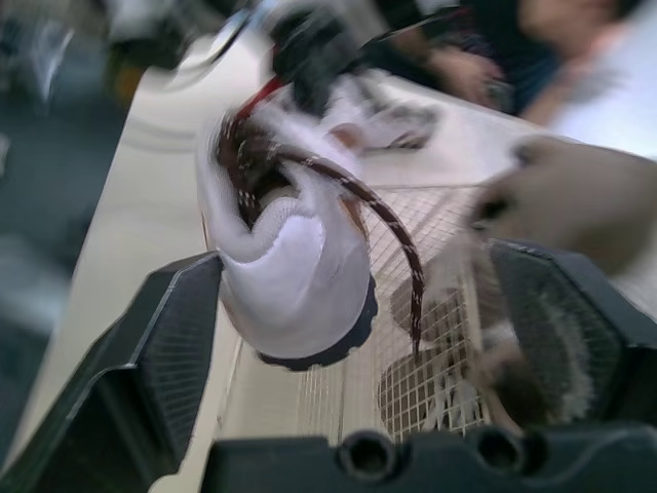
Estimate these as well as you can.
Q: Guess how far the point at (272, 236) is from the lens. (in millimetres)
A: Around 106mm.
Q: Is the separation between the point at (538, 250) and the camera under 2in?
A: nope
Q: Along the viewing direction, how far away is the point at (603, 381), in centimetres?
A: Around 6.4cm.
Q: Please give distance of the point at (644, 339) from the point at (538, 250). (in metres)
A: About 0.029m, straight-line.
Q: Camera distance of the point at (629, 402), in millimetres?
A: Maybe 61mm.
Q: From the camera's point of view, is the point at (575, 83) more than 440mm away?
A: yep
